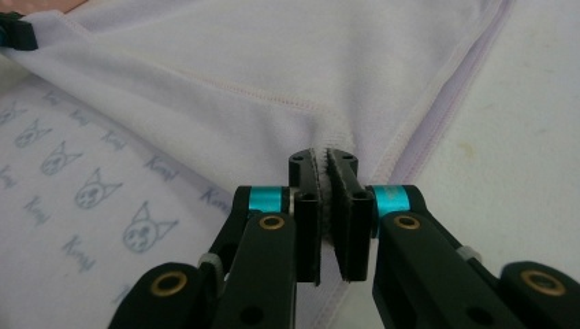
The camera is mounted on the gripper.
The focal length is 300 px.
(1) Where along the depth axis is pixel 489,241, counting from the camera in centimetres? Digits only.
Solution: 12.3
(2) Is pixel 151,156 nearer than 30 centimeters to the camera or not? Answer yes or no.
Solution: yes
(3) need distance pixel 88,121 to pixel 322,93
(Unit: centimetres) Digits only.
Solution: 18.3
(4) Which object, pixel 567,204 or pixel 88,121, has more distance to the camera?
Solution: pixel 88,121
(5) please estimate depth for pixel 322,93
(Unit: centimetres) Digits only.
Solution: 18.4
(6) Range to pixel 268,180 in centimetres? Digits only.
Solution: 15.1
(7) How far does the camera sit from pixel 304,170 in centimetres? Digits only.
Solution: 9.5
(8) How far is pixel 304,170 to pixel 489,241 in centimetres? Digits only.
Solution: 8.8
